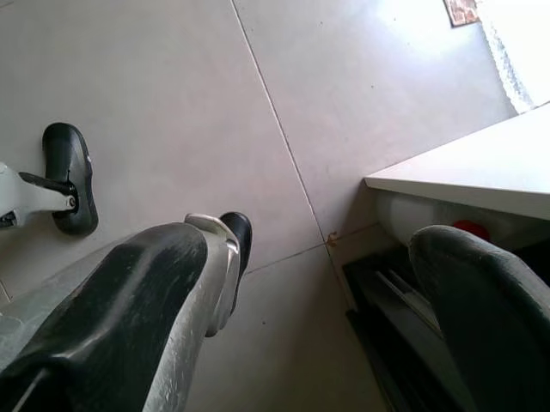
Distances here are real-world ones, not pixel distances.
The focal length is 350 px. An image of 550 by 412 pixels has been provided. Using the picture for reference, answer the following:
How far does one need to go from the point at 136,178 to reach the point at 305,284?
36.5 cm

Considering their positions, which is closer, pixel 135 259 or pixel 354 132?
pixel 135 259

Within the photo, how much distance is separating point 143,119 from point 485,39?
62.7 cm

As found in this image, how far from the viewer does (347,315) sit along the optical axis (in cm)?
65.3

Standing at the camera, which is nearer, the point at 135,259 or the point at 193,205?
the point at 135,259

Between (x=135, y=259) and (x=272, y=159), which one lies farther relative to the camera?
(x=272, y=159)

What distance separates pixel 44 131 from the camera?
0.594 meters

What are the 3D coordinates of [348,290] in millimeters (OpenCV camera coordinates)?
(141, 167, 657)

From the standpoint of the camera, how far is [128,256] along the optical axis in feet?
0.229

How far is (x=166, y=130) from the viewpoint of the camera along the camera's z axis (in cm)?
60.3

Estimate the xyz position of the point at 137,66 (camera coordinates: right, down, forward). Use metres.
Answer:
(-0.233, -0.232, 0.583)

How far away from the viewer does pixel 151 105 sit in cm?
59.5

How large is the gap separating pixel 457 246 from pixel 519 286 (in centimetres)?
1.9

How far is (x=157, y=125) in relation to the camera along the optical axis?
1.971 ft

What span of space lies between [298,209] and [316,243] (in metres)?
0.073

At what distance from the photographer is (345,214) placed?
0.639 m

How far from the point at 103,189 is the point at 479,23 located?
0.733 m

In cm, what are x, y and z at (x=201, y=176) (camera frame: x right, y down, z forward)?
(-13.1, -4.8, 61.8)

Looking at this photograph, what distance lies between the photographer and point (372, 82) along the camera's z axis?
615 millimetres

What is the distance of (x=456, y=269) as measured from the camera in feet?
0.264

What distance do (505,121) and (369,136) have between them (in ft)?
0.779
